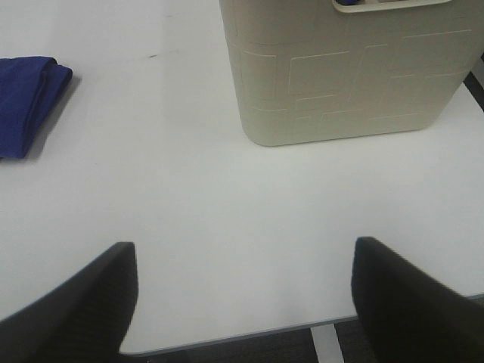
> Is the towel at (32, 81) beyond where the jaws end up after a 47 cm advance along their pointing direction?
no
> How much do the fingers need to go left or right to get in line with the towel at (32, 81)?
left: 214 mm
